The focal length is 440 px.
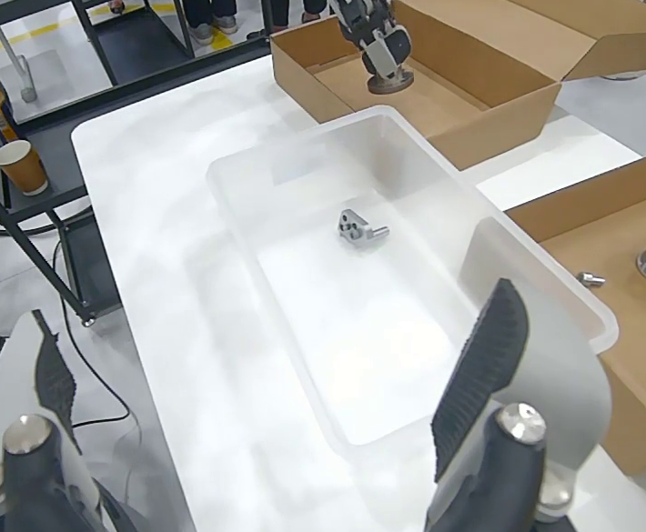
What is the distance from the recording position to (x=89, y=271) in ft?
3.97

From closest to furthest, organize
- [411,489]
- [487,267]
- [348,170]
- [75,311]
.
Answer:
[411,489], [487,267], [348,170], [75,311]

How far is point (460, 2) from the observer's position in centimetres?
70.5

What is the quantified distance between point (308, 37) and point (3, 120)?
709 millimetres

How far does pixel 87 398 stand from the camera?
1.04 metres

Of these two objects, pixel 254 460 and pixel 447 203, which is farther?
pixel 447 203

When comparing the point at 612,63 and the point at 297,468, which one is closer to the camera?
the point at 297,468

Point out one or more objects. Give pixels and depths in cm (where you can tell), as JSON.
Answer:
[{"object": "ring", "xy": [394, 82]}, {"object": "small bolt", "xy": [590, 277]}, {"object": "paper cup", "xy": [22, 166], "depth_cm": 82.6}]

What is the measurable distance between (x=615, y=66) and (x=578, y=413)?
62.8 cm

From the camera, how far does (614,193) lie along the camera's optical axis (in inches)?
17.55

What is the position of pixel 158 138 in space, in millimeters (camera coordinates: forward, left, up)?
(599, 233, 177)

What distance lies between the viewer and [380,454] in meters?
0.33

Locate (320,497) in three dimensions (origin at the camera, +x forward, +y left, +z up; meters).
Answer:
(0.313, 0.002, -0.167)

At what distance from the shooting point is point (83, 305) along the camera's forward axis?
3.672 feet

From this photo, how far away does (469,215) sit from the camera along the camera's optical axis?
0.38 m

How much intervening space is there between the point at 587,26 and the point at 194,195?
0.62m

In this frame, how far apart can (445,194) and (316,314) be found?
0.16 metres

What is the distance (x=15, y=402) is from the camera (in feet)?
0.27
